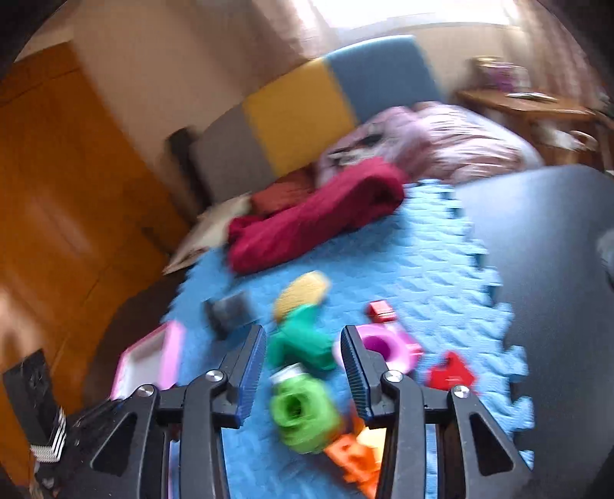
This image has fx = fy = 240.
Looking through the camera, the point at [362, 95] is about sixty-six centimetres away.
Taking depth into account, the point at [351, 370] and the point at [395, 296] are sixteen centimetres apart.
The image puts the point at [395, 296] at a depth of twenty-three centimetres.
Measured from the camera, the point at [355, 266] is twenty-eight centimetres away.
The estimated distance from the point at [362, 95] to the point at [169, 359] is ninety-three centimetres.
